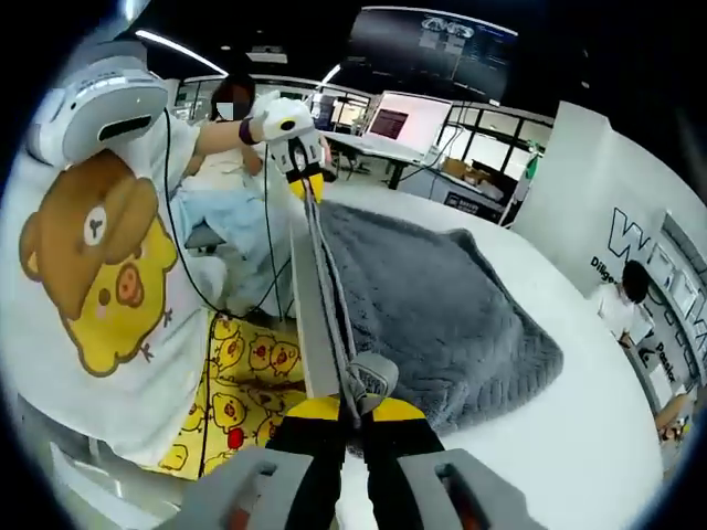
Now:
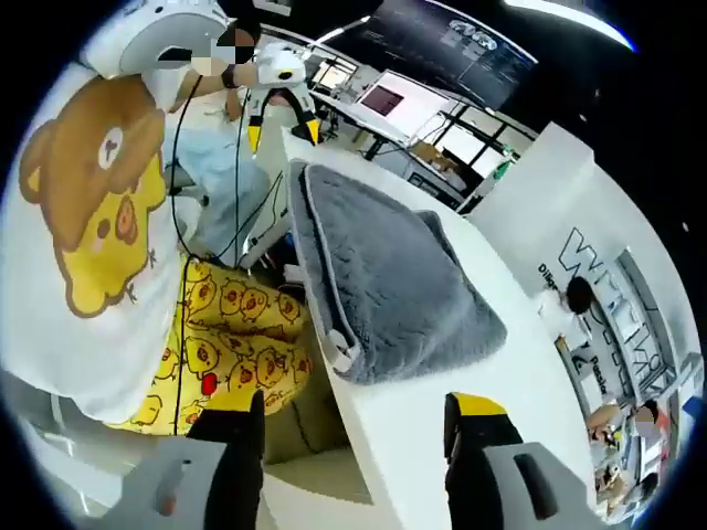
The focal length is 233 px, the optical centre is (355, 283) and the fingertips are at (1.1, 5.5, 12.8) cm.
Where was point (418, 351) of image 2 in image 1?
[440, 405]
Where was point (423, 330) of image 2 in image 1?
[451, 377]
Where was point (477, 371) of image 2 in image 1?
[526, 415]
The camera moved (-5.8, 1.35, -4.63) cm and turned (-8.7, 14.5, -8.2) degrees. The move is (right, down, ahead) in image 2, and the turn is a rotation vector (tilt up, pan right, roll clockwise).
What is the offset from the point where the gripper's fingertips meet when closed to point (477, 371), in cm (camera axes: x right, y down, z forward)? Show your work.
In image 1: (526, 415)
Lens distortion: too large to triangulate
Estimated depth ≈ 29.2 cm
Right of the camera ≈ 18.0 cm
Down from the camera ≈ 12.9 cm
Offset = (right, down, depth) − fingertips = (18.0, 12.9, 29.2) − (1.1, 5.5, 12.8) = (16.9, 7.4, 16.4) cm
Between the fingers? no
